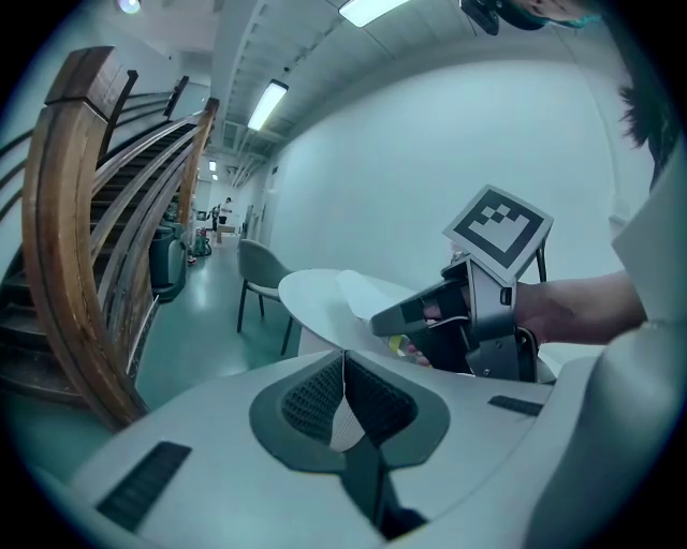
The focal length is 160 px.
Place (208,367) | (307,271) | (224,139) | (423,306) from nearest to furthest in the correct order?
(423,306), (307,271), (208,367), (224,139)

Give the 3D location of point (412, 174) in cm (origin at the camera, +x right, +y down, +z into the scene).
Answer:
(38.6, -54.5, 77.4)

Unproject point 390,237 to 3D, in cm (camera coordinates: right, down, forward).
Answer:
(26.8, -20.1, 88.4)

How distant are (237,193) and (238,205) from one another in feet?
1.16

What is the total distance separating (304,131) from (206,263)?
9.077 feet

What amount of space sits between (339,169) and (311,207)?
473 millimetres

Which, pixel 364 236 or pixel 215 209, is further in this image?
pixel 215 209

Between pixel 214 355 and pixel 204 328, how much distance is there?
1.156ft

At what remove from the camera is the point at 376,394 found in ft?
0.24

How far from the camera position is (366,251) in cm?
101.0

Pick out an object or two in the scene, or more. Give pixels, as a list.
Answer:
- cover [370, 292]

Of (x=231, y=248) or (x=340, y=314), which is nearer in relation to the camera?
(x=340, y=314)

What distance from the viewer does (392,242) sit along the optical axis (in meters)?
0.87

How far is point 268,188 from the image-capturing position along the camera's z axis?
2.95m

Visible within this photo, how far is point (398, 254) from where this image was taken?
0.84 m

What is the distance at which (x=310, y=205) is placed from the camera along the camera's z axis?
158.3 cm

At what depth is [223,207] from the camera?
10.844 ft

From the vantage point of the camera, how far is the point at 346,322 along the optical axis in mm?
336
